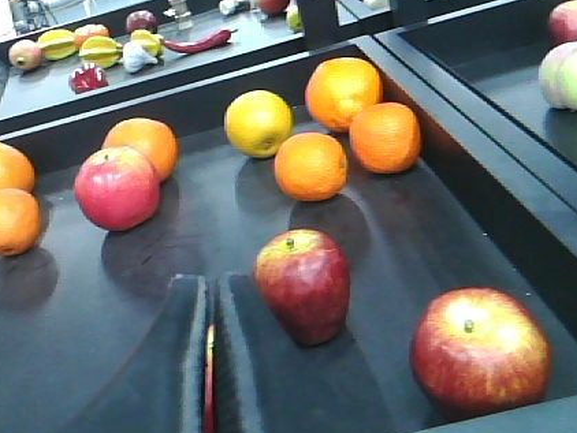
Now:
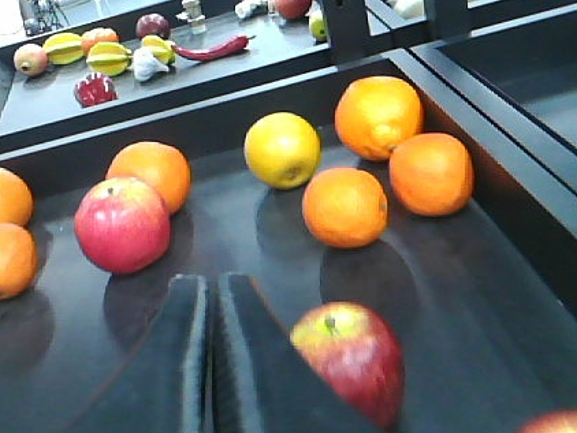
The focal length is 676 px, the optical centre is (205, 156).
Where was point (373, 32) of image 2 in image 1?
[343, 21]
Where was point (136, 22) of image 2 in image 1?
[125, 18]
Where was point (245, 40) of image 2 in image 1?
[228, 33]
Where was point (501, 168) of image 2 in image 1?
[442, 129]
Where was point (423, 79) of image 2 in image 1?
[382, 60]
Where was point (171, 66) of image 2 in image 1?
[159, 58]
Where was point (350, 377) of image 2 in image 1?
[304, 280]
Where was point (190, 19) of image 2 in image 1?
[177, 16]
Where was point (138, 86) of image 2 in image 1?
[129, 76]
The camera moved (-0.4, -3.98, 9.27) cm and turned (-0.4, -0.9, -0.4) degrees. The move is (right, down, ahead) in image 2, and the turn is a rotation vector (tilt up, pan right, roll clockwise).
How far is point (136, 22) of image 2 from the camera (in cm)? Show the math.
Match in image 1: (125, 18)
Lens distortion: small
Without the rotation = (125, 18) rotated by (0.4, 0.9, 0.4) degrees = (137, 13)
Disparity in y = 13 - 22 = -9 px, too small to triangulate
Depth by eye ≈ 151.2 cm
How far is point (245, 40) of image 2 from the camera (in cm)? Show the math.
Match in image 1: (228, 33)
Lens distortion: small
Without the rotation = (228, 33) rotated by (0.4, 0.9, 0.4) degrees = (240, 28)
Disparity in y = 28 - 40 = -12 px
Pixels from centre = 28 - 156 = -128 px
Depth = (focal length · move down - pixels from centre · move ahead) / disparity = (676 · (-3.98) - (-128) · 9.27) / (-12) = (-2690.48 - (-1186.56)) / (-12) = -1503.92 / (-12) = 125.3 cm
